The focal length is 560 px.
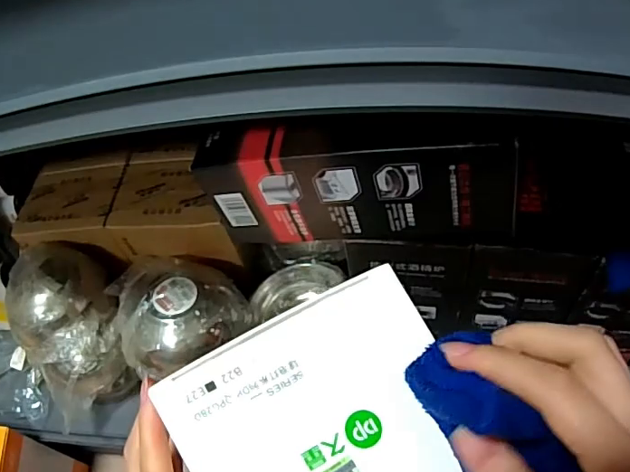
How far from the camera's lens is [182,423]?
181 millimetres

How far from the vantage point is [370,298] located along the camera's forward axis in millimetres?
211

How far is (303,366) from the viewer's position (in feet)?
0.642

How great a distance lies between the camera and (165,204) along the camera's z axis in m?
0.548

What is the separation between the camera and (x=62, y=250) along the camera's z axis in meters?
0.546

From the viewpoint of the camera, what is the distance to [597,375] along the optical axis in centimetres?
16.6

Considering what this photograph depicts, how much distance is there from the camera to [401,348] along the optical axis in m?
0.205
